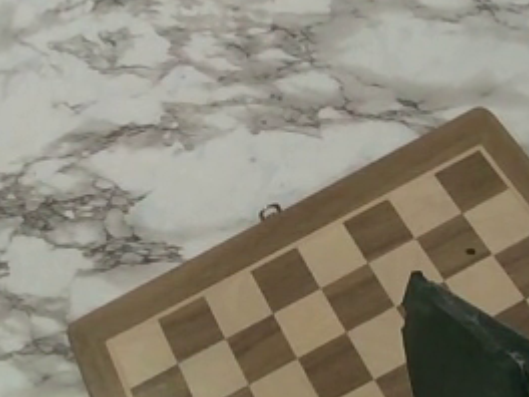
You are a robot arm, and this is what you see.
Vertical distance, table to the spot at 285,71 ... 0.000m
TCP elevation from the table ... 0.316m
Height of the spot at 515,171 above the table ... 0.025m
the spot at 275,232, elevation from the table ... 0.025m
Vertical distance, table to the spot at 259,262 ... 0.024m
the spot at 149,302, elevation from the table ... 0.025m
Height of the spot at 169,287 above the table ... 0.024m
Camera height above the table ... 0.453m
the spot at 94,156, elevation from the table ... 0.000m
